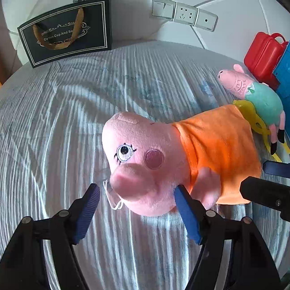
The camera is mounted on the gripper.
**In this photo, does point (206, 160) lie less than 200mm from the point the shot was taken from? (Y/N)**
Y

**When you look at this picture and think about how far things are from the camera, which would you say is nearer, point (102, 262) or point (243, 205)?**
It looks like point (102, 262) is nearer.

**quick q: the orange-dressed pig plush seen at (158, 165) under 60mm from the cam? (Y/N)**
N

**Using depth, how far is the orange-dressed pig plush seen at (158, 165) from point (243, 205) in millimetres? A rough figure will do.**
I get 174mm.

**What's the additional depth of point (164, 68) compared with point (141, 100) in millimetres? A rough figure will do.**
Estimated 64mm.

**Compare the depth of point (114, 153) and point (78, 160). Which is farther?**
Point (78, 160).

